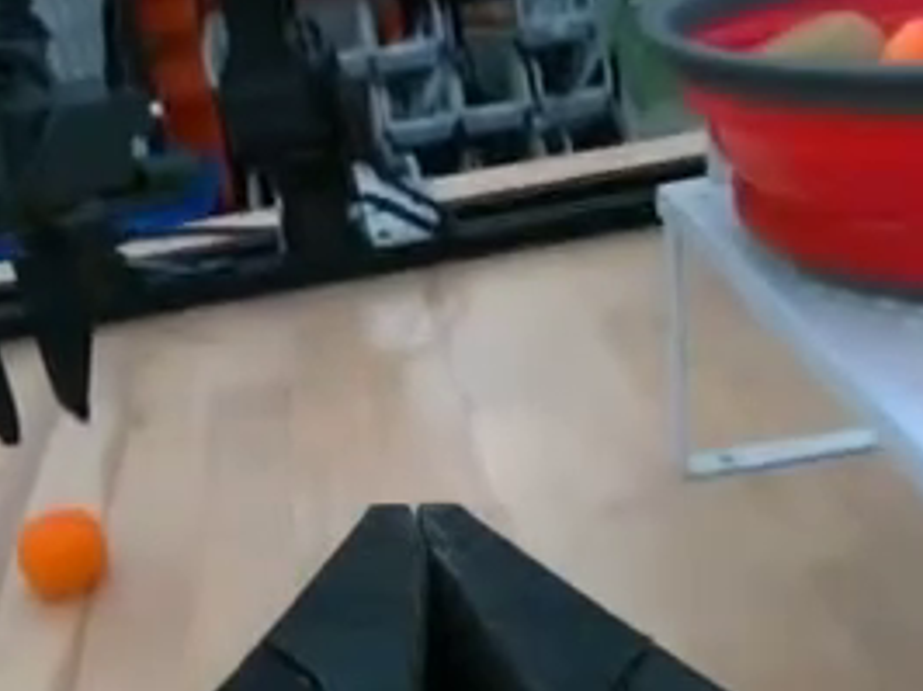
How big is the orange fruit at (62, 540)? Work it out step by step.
Real size ~ 4.1 cm
Edge pixels: (62, 508), (62, 598)
Apparent size = 598 - 508 = 90 px
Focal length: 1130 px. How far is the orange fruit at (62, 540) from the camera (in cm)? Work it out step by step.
Depth = focal length * real size / apparent size = 1130 * 4.1 / 90 = 51.5 cm
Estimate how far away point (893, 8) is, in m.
0.424
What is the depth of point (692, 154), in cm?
83.4
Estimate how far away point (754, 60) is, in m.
0.302
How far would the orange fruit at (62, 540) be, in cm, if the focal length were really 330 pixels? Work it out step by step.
Depth = focal length * real size / apparent size = 330 * 4.1 / 90 = 15.0 cm
